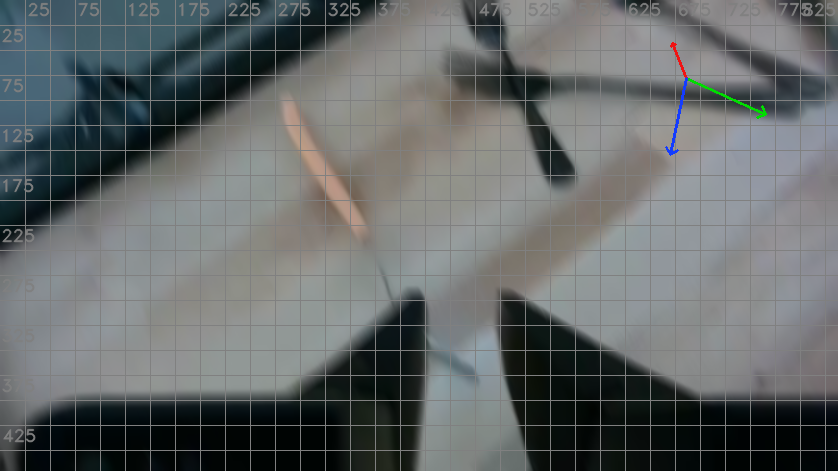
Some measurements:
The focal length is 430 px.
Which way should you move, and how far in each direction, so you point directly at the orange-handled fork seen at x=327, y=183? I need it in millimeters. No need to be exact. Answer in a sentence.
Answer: Translate 66 millimetres to the left and 2 millimetres up.
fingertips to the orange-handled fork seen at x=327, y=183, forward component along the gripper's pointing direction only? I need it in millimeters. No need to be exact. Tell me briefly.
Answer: About 146 millimetres along the axis.
